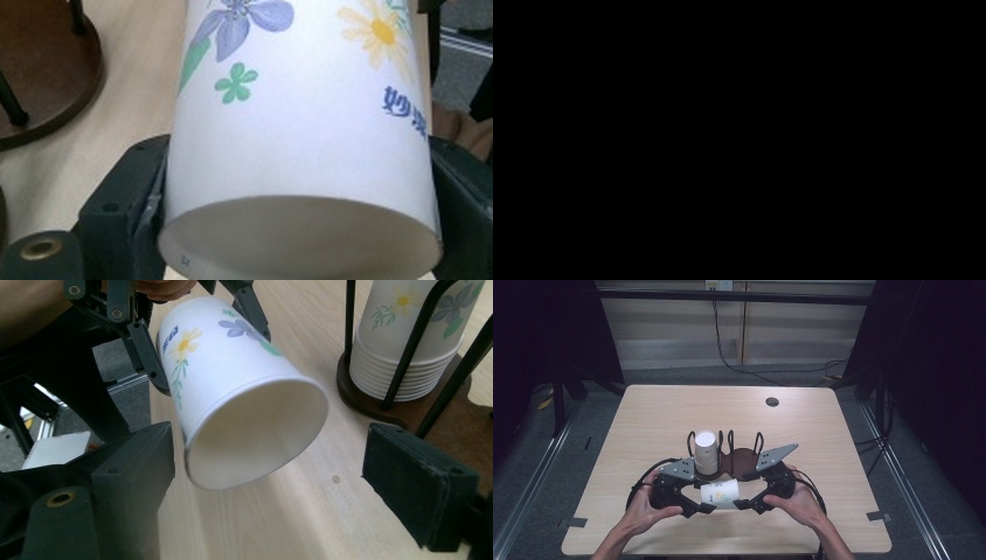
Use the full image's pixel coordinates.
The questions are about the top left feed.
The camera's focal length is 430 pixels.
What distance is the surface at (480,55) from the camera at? 127.2 cm.
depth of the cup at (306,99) 6.5 cm.
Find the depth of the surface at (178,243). 7.6 cm.
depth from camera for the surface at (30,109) 20.8 cm.
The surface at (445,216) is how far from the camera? 7.8 cm.
